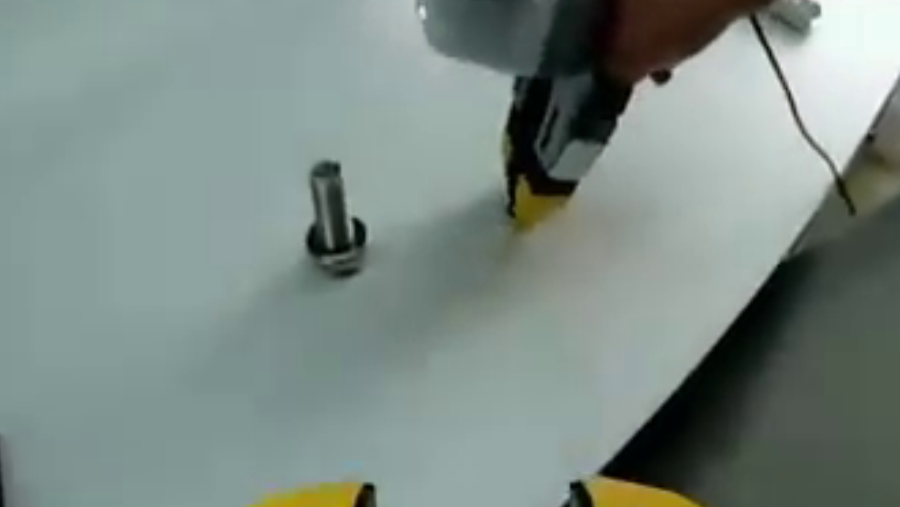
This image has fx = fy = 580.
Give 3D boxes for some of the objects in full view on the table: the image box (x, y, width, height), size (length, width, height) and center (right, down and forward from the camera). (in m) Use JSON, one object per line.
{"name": "metal bolt", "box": [305, 161, 60, 114], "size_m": [0.032, 0.021, 0.066], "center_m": [-0.064, -0.014, 0.311]}

